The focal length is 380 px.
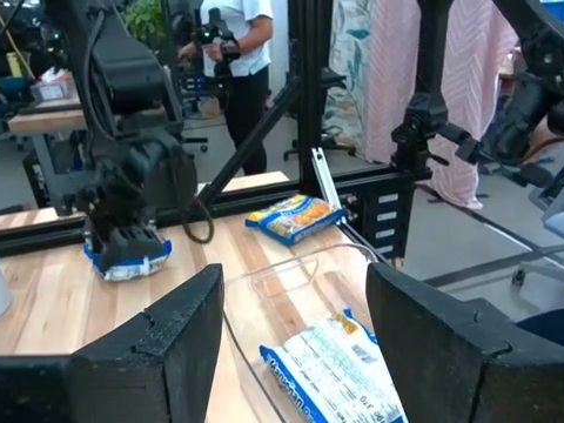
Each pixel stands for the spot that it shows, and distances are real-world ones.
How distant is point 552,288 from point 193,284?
7.579 ft

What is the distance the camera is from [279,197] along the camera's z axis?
0.798 m

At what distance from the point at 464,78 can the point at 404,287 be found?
2583 millimetres

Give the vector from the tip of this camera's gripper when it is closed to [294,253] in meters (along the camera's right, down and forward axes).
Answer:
(0.015, 0.049, 0.524)

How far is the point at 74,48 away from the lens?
428mm

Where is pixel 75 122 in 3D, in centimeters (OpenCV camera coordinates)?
(-102.6, -44.0, 182.5)

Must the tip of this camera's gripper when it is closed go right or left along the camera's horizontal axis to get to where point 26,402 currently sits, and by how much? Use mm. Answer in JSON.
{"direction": "left", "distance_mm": 28}

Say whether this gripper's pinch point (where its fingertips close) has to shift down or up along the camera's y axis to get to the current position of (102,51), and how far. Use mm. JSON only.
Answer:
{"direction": "up", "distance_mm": 202}

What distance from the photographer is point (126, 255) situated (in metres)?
0.484

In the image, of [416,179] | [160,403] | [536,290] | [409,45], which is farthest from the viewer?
[409,45]

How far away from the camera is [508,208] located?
2.748 meters

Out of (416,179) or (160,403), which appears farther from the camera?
(416,179)

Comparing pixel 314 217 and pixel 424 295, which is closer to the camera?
pixel 424 295

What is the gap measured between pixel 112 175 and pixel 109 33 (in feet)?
0.549

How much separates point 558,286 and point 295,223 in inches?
74.87

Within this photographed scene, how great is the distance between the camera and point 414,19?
270.8 cm

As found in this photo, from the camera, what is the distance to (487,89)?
90.83 inches

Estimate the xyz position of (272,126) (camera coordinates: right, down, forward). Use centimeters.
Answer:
(-2.1, -16.4, 73.6)

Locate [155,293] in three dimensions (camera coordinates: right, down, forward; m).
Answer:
(-0.185, 0.119, 0.541)

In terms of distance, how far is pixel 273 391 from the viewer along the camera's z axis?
0.389 metres

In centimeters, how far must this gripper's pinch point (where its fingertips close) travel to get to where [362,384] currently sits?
27.6

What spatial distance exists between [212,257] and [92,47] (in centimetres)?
34.8

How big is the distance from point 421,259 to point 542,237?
80.4 centimetres

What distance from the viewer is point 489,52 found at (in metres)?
2.212

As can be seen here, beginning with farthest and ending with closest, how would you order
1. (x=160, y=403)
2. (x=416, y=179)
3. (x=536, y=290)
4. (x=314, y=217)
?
(x=536, y=290)
(x=416, y=179)
(x=314, y=217)
(x=160, y=403)

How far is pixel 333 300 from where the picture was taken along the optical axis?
52.3cm

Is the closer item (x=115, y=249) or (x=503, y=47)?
(x=115, y=249)
